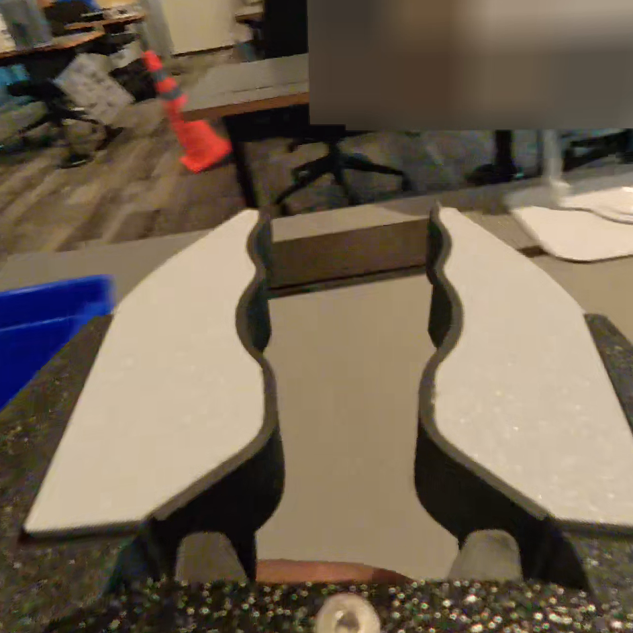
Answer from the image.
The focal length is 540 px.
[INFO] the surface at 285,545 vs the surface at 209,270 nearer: The surface at 209,270.
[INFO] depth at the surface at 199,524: 70 millimeters.
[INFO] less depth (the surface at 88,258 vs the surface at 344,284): The surface at 344,284.
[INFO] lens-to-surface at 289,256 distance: 563 millimeters.
